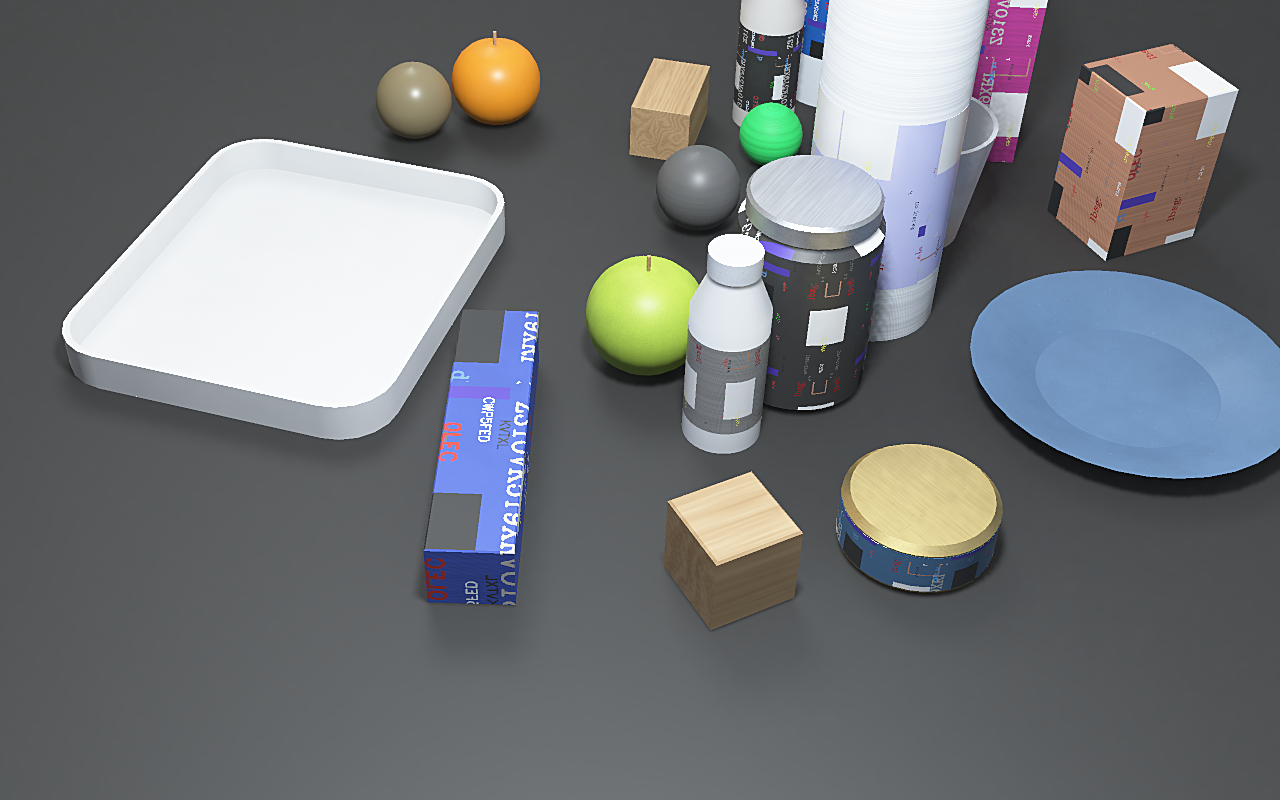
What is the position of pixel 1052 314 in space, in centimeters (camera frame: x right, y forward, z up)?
(26.0, 100.6, 5.4)

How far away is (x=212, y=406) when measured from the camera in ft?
3.02

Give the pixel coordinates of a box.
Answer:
[483, 461]

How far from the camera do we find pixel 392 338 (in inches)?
38.49

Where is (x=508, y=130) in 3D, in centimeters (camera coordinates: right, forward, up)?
(-9.6, 117.0, 19.8)

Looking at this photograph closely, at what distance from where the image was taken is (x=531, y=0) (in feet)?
4.35

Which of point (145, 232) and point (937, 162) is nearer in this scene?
point (937, 162)

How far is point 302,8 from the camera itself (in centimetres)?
130.2

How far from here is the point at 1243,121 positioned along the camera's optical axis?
121.4 cm

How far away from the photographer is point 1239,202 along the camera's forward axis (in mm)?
1128

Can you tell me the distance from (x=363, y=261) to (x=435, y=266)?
47mm

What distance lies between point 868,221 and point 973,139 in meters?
0.23

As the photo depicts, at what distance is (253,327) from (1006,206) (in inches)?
20.45

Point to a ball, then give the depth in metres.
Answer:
[698,187], 1.040 metres

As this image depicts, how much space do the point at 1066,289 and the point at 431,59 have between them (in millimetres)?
528

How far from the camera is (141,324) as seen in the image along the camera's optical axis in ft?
3.22

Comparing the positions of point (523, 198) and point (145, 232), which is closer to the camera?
point (145, 232)

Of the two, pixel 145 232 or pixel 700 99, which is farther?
pixel 700 99

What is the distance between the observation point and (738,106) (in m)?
1.18
